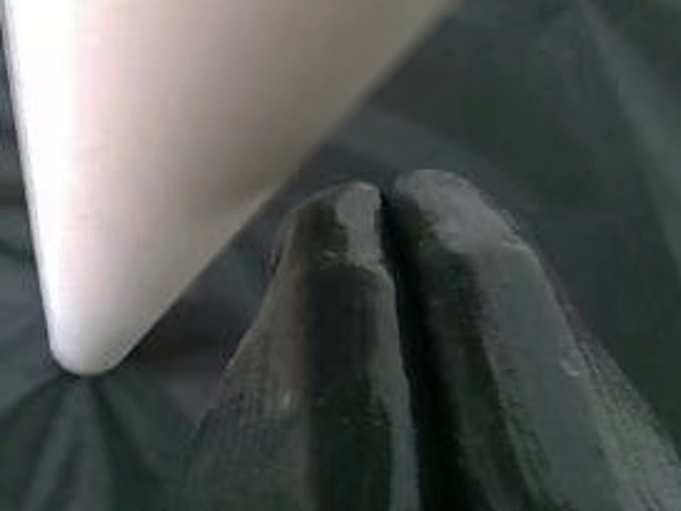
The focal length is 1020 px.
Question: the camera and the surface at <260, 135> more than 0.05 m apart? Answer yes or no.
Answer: yes

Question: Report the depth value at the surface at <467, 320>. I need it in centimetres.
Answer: 7.0 cm

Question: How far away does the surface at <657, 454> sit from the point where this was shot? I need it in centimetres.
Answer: 6.5 cm

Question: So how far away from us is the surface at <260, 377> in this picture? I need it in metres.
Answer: 0.070 m

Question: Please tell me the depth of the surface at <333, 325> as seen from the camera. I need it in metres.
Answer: 0.070 m

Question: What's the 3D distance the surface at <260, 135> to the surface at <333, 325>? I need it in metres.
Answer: 0.033 m

